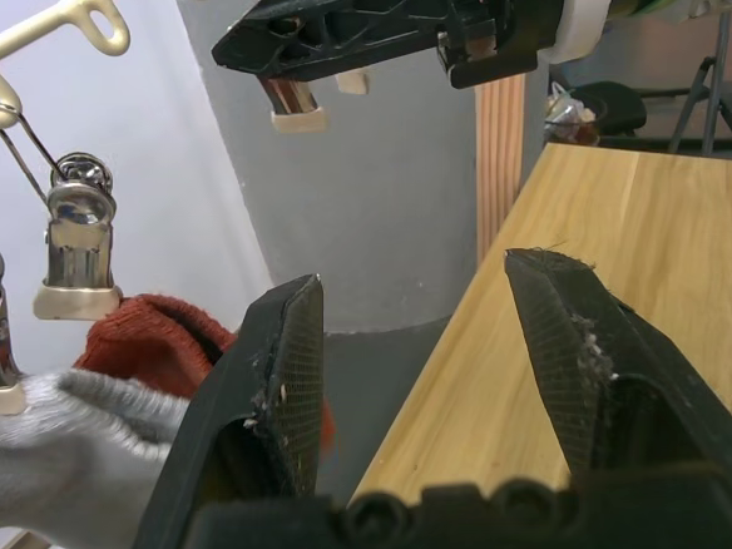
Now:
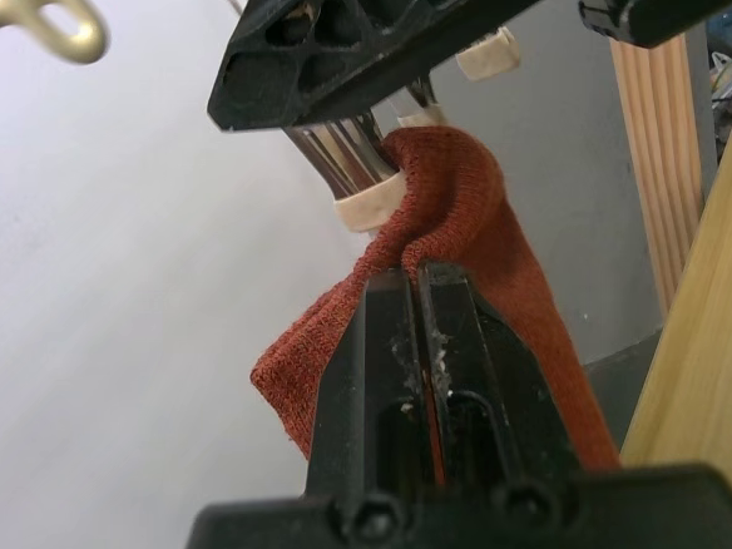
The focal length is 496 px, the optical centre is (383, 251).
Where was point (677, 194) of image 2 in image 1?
[502, 186]
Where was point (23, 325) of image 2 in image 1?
out of view
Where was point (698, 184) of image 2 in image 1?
[517, 181]
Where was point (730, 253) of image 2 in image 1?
[526, 233]
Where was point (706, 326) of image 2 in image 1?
[502, 279]
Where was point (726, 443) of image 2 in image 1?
[498, 350]
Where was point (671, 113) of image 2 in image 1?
[507, 124]
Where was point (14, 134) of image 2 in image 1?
out of view
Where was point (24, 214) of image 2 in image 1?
out of view
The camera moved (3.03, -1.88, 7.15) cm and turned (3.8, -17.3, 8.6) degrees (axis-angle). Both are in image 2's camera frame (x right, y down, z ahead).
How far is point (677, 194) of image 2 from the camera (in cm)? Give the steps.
Same point in image 1: (502, 186)
Lens distortion: small
With the camera's turn undone = (502, 186) rotated by (-3.8, 17.3, -8.6) degrees = (666, 182)
Parallax in y = 182 - 194 = -12 px
Pixels from centre = 182 - 251 = -69 px
Depth = (focal length * move down - pixels from centre * move ahead) / parallax = (496 * (-1.88) - (-69) * 7.15) / (-12) = (-932.48 - (-493.35)) / (-12) = -439.13 / (-12) = 36.6 cm
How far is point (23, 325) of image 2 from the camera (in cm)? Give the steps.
Same point in image 1: out of view, so can't triangulate
Depth: about 68.0 cm
